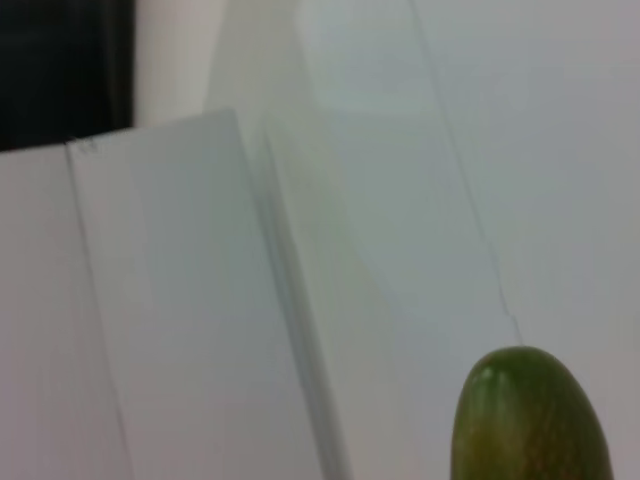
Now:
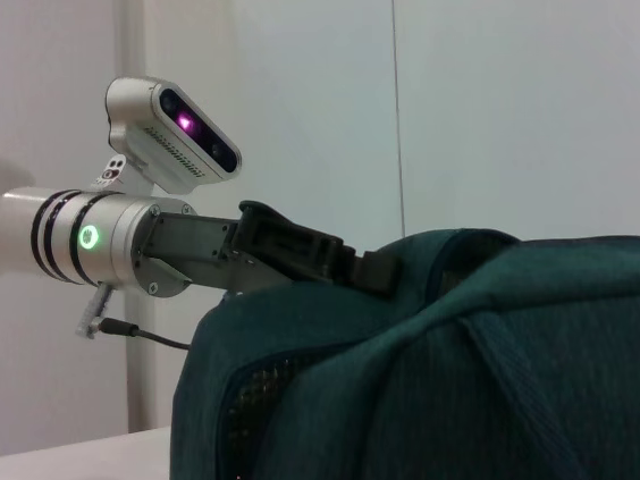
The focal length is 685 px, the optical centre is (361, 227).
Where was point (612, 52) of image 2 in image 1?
out of view
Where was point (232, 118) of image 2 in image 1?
[385, 356]
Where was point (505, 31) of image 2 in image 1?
[623, 306]
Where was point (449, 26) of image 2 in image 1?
[561, 293]
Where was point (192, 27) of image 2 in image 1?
[333, 262]
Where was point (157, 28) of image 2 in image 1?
[308, 260]
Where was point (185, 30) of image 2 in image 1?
[329, 264]
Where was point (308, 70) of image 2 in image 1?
[437, 319]
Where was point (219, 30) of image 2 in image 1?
[354, 268]
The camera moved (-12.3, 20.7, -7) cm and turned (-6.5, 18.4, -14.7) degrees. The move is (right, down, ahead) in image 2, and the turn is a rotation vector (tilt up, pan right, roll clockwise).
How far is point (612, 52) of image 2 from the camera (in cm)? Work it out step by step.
Match in image 1: out of view, so can't triangulate
Estimated depth ≈ 55.8 cm
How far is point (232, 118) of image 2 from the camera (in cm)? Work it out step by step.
Match in image 1: (385, 356)
Lens distortion: small
With the camera's turn undone = (385, 356) rotated by (6.5, -18.4, 14.7) degrees = (138, 254)
Shift in y = 254 - 118 = 136 px
Pixels from centre = 254 - 227 = 27 px
Depth = (focal length × move down - pixels from centre × move ahead) / shift = (685 × 20.7 - 27 × (-7)) / 136 = (14179.5 - (-189)) / 136 = 14368.5 / 136 = 105.7 cm
